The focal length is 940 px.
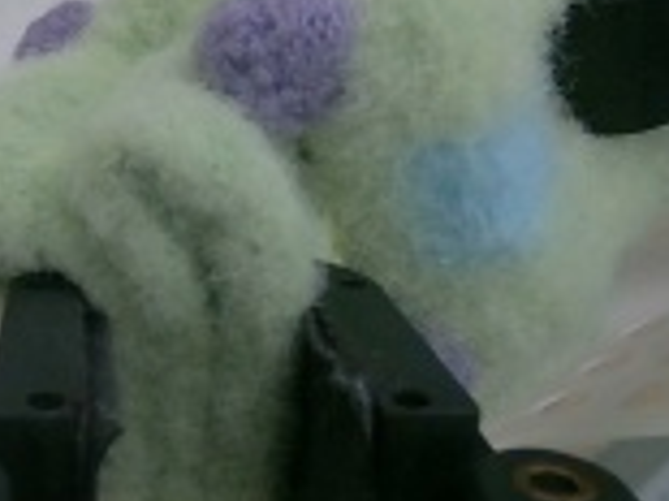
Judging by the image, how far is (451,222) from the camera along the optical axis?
114mm

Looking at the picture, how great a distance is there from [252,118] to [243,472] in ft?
0.11

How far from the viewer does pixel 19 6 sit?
7.79 inches

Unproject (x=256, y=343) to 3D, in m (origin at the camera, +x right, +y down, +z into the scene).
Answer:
(-0.007, 0.008, 0.086)

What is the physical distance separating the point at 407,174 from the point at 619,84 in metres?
0.03

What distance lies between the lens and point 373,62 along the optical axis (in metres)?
0.11

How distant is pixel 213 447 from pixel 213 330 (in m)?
0.01

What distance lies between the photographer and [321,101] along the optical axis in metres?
0.10

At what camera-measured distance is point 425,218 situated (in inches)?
4.44

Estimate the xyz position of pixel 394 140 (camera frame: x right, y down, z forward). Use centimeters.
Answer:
(0.6, -1.2, 11.0)

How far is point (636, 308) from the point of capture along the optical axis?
7.96 inches

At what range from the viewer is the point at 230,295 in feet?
0.28

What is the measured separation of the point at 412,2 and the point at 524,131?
2.0cm

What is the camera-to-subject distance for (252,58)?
87 mm

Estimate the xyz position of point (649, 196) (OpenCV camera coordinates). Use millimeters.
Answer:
(41, -7, 138)

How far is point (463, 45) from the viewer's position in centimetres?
11.8
